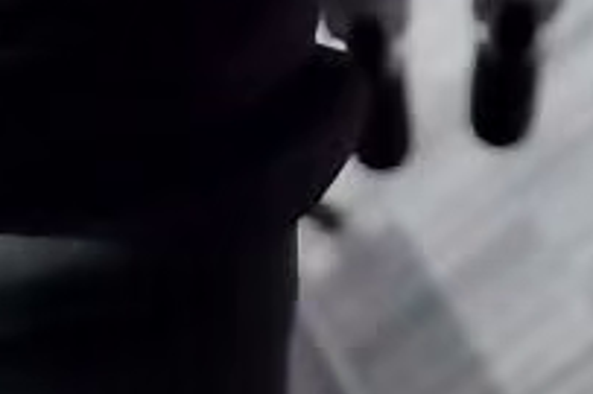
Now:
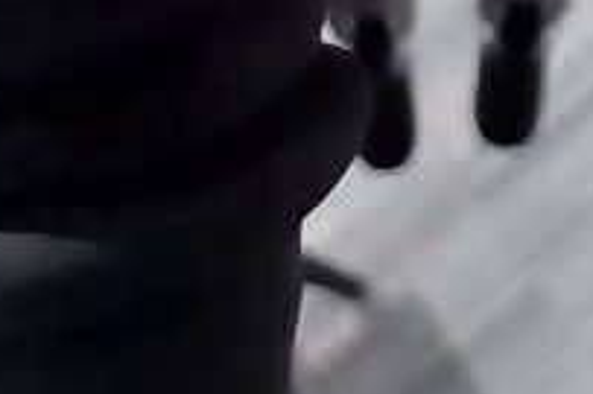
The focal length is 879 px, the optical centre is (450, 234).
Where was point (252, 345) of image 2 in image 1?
on the gripper
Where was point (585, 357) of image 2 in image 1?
[575, 288]
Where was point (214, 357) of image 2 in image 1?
on the gripper
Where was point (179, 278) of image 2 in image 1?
on the gripper
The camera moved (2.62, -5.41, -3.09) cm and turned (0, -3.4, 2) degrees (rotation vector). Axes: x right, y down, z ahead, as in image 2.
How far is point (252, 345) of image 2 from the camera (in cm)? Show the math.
Same point in image 1: it moves with the camera, so can't triangulate
Depth by eye ≈ 6.8 cm
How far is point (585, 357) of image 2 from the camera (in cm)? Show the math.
Same point in image 1: (575, 288)
Lens distortion: small
With the camera's turn undone = (575, 288) rotated by (0, 3.4, -2) degrees = (631, 283)
Disparity in y = 283 − 357 = -74 px
Pixels from centre = 283 − 234 = 49 px
Depth = (focal length × move down − pixels from centre × move ahead) / disparity = (879 × (-5.41) − 49 × (-3.09)) / (-74) = (-4755.39 − (-151.41)) / (-74) = -4603.98 / (-74) = 62.2 cm
